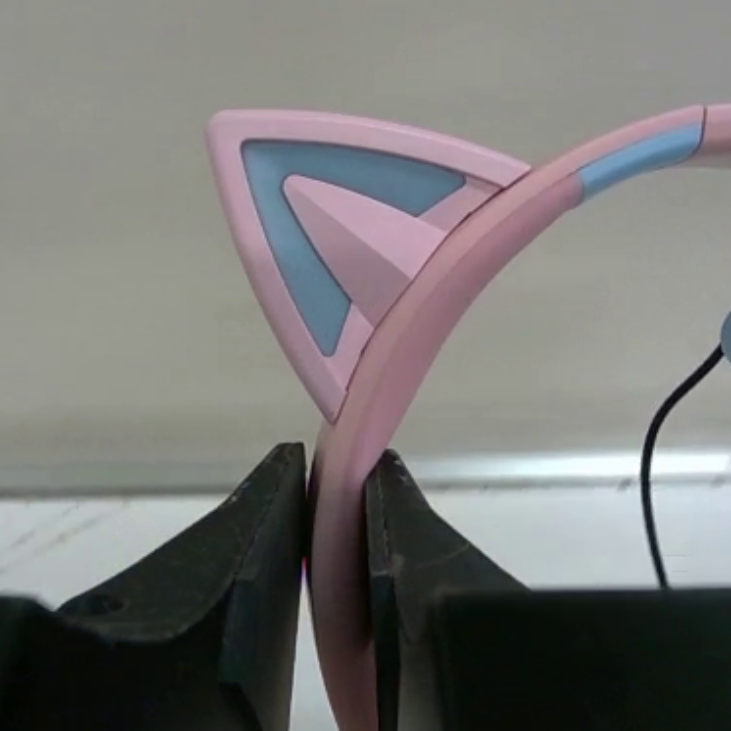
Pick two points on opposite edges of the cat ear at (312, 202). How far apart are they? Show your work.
Physical size ~ 4.3 cm
Endpoints: (210, 122), (411, 279)
Size in the image = sqrt((411 - 210)**2 + (279 - 122)**2) = 255 px
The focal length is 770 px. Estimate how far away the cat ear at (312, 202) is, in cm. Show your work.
Depth = focal length * physical size / size in the image = 770 * 4.3 / 255 = 13.0 cm
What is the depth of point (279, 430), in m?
0.567
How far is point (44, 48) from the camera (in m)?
0.323
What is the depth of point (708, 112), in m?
0.131
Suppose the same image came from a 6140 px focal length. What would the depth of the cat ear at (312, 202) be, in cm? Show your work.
Depth = focal length * physical size / size in the image = 6140 * 4.3 / 255 = 103.5 cm
